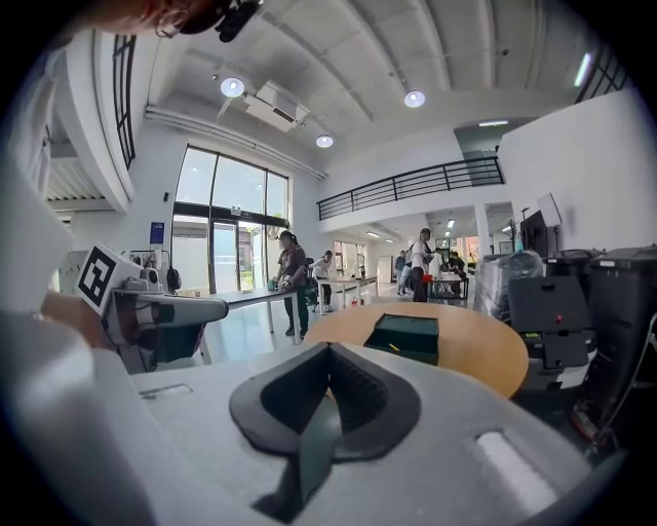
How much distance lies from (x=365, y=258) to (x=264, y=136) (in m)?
6.28

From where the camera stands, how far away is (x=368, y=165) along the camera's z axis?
4489 millimetres

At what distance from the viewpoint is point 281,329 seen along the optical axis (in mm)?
2461

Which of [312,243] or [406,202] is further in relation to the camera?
[312,243]

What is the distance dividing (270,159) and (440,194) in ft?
15.99

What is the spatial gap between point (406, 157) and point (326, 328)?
510.8 cm

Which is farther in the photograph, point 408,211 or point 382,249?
point 382,249

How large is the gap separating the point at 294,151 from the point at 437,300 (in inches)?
243.54

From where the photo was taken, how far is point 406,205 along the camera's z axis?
3.84 meters

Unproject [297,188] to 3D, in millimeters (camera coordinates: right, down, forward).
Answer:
(-1133, -2564, 4939)

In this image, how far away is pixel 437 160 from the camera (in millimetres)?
3294

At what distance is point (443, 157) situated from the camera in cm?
318.1

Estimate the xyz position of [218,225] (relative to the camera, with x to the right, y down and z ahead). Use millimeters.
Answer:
(-2824, -960, 3359)

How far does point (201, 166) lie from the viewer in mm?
2856

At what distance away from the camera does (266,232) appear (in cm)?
440.0

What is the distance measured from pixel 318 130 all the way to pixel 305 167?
129.3 centimetres

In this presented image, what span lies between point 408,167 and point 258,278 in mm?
5443

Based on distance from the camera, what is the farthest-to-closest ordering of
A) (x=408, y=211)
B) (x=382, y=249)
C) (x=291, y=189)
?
(x=382, y=249), (x=291, y=189), (x=408, y=211)

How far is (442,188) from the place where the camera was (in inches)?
131.62

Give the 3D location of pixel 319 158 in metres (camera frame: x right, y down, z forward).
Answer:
(-0.418, -4.130, 5.432)

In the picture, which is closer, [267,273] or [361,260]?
[267,273]

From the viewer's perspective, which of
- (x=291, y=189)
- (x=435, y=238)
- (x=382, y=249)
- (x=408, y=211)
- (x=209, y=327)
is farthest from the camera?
(x=382, y=249)

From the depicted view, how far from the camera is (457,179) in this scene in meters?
3.08
